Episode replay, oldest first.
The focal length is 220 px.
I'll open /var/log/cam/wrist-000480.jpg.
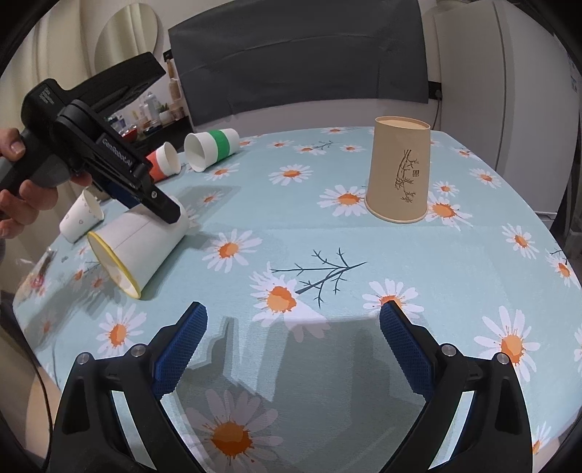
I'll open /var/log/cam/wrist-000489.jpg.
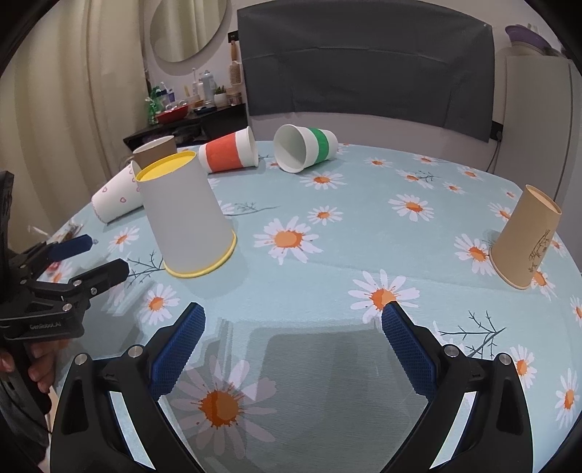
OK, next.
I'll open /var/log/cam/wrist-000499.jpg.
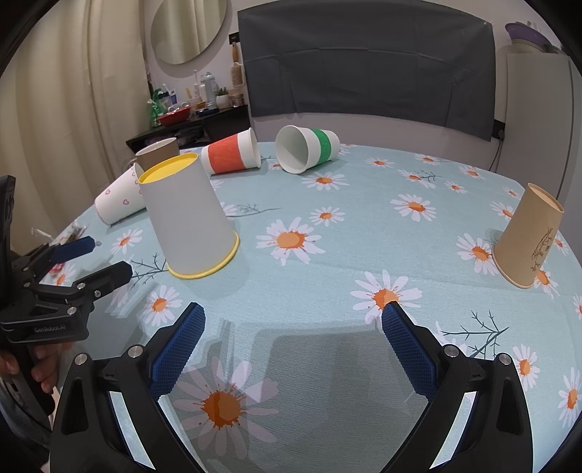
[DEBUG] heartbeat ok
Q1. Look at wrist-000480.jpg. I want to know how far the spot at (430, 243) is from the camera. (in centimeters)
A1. ~16.4cm.

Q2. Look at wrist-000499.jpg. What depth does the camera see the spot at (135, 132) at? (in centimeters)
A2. ~94.1cm.

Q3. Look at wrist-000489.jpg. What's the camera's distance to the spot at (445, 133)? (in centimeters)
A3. ~70.8cm.

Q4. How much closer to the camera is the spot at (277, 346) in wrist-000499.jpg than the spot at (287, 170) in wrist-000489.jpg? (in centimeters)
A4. 20.5cm.

